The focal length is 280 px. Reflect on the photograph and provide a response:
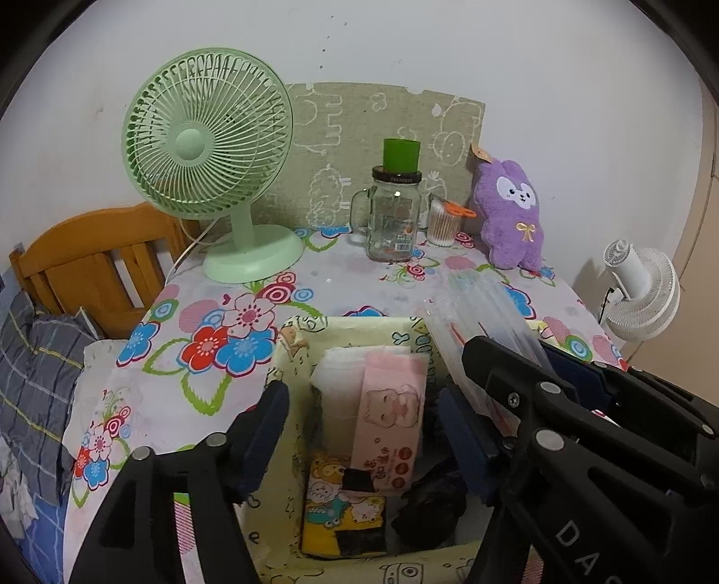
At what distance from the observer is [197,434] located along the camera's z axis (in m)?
0.199

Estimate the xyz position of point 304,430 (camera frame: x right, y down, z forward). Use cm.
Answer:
(-3.9, 7.9, 17.5)

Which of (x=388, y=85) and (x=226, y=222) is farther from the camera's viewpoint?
(x=226, y=222)

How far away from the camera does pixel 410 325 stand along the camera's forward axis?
17.7 centimetres

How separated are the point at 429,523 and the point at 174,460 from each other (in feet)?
0.458

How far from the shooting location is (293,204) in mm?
489

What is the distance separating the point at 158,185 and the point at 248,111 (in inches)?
5.37

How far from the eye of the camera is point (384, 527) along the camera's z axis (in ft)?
0.433

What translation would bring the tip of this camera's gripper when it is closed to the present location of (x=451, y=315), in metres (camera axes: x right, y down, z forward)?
(0.044, -0.034, 0.002)

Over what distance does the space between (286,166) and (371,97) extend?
198 mm

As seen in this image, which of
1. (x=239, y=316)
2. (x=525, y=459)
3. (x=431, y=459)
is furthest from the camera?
(x=239, y=316)

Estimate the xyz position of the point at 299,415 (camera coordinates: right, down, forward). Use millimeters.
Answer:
(-40, 66, 168)

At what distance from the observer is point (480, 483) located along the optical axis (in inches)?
2.50

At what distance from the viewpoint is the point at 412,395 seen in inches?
6.44

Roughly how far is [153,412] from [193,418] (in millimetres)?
50

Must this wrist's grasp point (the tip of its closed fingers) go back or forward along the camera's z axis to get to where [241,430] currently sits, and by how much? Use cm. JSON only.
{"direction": "back", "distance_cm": 5.2}

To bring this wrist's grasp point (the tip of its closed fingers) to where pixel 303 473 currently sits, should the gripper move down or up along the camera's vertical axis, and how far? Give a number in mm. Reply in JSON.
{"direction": "down", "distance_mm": 66}

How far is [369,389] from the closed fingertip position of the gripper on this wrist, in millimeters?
34

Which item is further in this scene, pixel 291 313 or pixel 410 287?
pixel 410 287

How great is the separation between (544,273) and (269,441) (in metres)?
0.528

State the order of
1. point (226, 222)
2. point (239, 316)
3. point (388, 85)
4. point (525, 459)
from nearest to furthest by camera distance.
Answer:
point (525, 459)
point (239, 316)
point (388, 85)
point (226, 222)

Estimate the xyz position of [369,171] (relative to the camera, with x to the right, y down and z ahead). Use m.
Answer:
(0.012, -0.261, 0.461)

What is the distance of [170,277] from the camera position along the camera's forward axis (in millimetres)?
379

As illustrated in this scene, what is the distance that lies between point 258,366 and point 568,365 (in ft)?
0.854

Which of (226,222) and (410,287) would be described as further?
(226,222)

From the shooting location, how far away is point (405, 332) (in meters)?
0.178

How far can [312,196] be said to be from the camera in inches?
19.01
